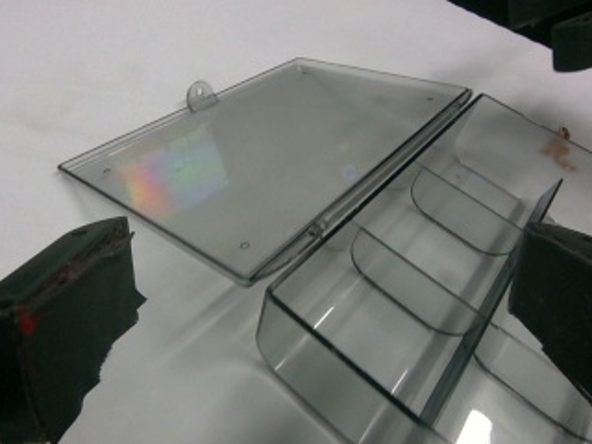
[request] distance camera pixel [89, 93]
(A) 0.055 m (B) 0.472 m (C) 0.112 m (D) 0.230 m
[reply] (D)
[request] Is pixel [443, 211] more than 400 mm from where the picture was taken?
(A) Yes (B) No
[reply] (B)
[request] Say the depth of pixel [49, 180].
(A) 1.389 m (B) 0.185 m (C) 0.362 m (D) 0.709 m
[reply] (B)
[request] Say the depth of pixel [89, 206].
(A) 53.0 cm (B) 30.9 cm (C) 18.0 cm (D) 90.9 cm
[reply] (C)
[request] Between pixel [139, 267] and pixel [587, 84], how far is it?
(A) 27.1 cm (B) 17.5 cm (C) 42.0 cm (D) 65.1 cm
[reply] (C)
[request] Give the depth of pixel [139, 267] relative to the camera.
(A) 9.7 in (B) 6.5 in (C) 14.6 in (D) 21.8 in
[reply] (B)
